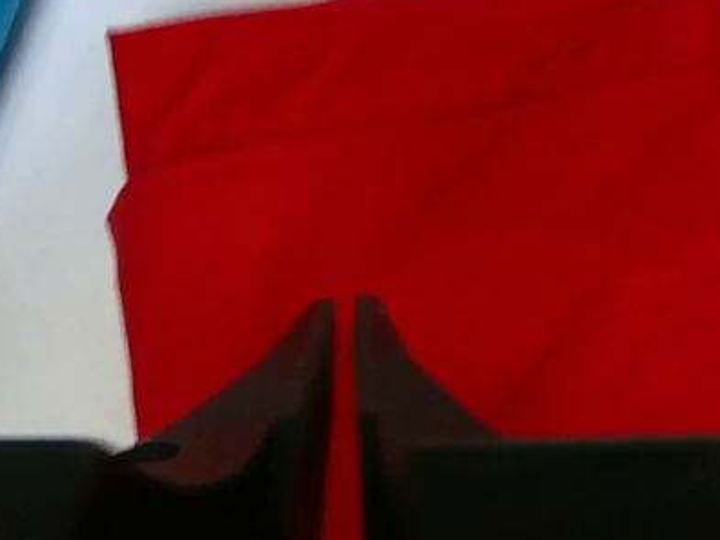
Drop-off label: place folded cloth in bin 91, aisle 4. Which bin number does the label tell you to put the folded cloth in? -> The label says to put the folded cloth in bin 91.
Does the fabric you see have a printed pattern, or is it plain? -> It is plain, with no printed pattern, just some faint creases and a line across it.
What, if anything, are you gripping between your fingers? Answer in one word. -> Nothing
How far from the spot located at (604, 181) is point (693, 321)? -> roughly 1.8 inches
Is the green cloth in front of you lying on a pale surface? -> There is a cloth on a pale surface, but it is red, not green.
